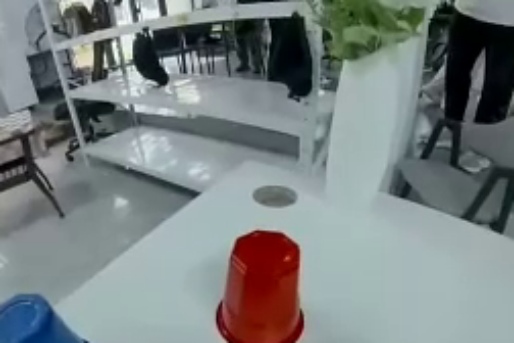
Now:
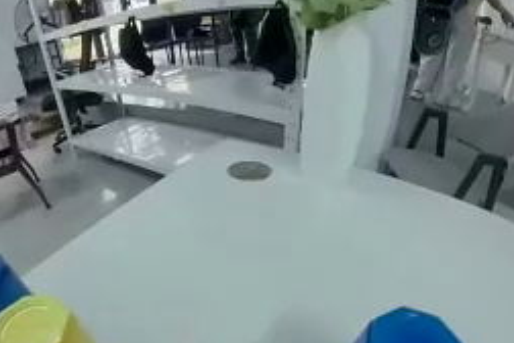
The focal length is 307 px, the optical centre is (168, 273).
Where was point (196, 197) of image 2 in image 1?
[224, 223]
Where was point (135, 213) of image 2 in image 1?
[164, 239]
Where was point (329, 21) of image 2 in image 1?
[360, 52]
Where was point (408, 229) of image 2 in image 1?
[432, 259]
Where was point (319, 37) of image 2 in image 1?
[348, 67]
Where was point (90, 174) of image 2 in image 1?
[103, 182]
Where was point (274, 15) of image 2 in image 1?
[289, 26]
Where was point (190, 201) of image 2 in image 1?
[218, 227]
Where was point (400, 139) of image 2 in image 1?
[413, 150]
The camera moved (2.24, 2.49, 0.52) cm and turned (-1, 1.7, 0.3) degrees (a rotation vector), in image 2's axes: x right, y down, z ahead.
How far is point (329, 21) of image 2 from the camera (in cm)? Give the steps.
In image 1: (360, 52)
Lens distortion: too large to triangulate
Depth by eye ≈ 22.9 cm
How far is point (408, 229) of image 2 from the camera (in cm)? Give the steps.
In image 1: (432, 259)
Lens distortion: too large to triangulate
Depth by eye ≈ 27.6 cm
